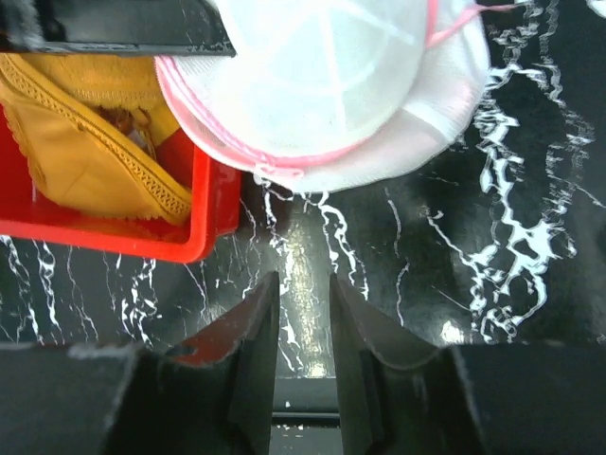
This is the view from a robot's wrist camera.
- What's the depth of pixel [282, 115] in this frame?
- Close to 196 mm.
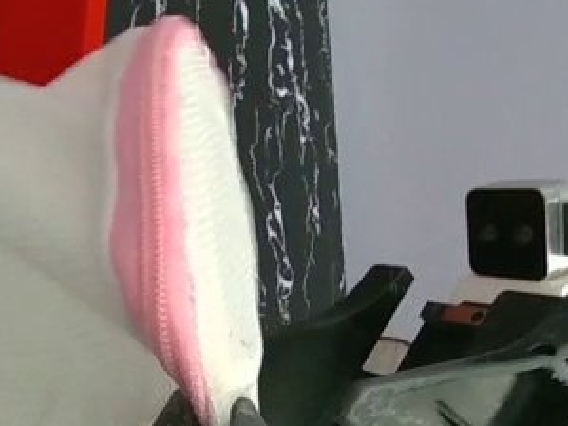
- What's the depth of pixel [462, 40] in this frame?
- Close to 772 mm.
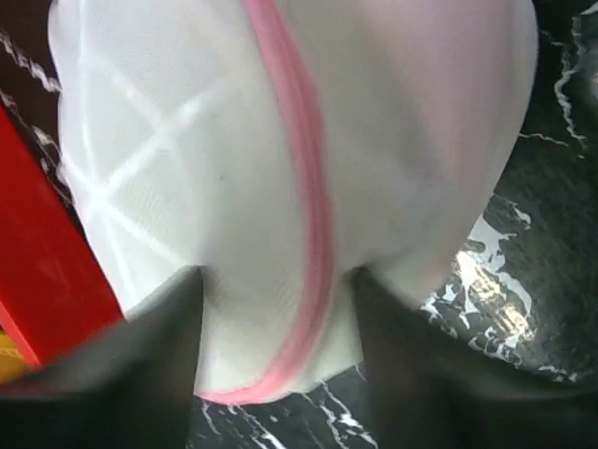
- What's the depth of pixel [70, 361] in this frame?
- Close to 82 mm.
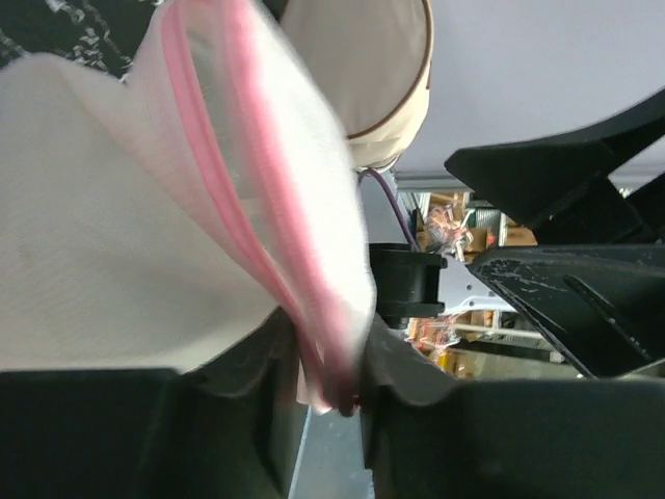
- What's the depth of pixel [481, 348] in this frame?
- Close to 3549 mm.
